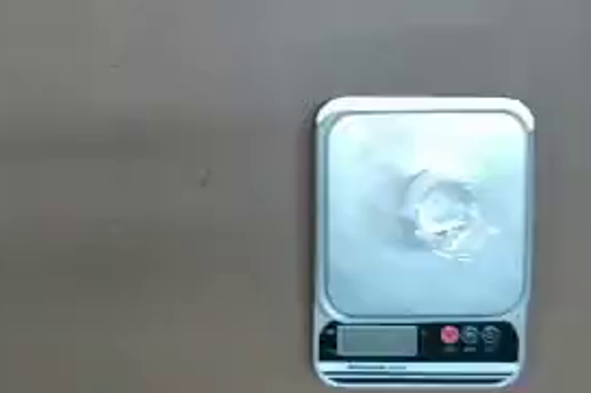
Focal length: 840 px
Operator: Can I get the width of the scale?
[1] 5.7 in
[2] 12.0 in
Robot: 1
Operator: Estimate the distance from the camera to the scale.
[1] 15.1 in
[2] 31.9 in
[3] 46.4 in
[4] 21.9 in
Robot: 4
